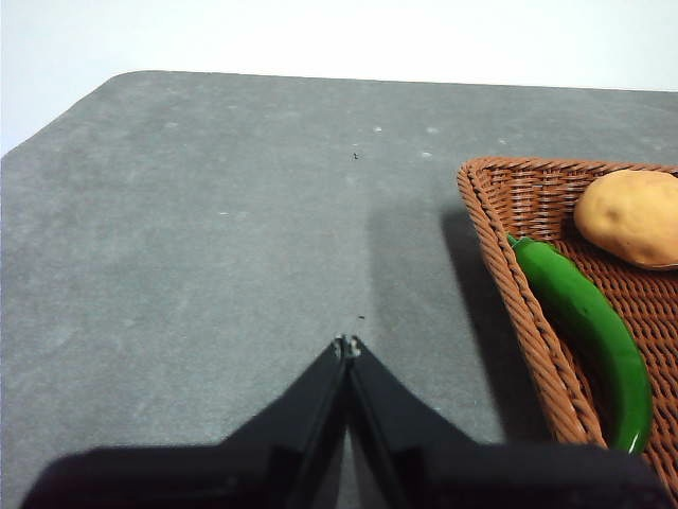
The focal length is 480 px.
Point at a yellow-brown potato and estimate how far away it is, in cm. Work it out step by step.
Location: (627, 209)
Opposite edges: (626, 170), (626, 260)
Size in the image = 260 − 170 = 90 px
Real size ≈ 6.1 cm
Depth = focal length × real size ÷ size in the image = 480 × 6.1 ÷ 90 = 32.5 cm
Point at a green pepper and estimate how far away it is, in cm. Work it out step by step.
Location: (570, 299)
Opposite edges: (546, 243), (646, 441)
Size in the image = √((646 − 546)² + (441 − 243)²) = 222 px
Real size ≈ 12.6 cm
Depth = focal length × real size ÷ size in the image = 480 × 12.6 ÷ 222 = 27.2 cm
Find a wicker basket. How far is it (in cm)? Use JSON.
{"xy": [519, 196], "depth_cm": 36.7}
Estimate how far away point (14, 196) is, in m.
0.41
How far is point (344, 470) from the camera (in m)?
0.23
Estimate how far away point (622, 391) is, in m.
0.23
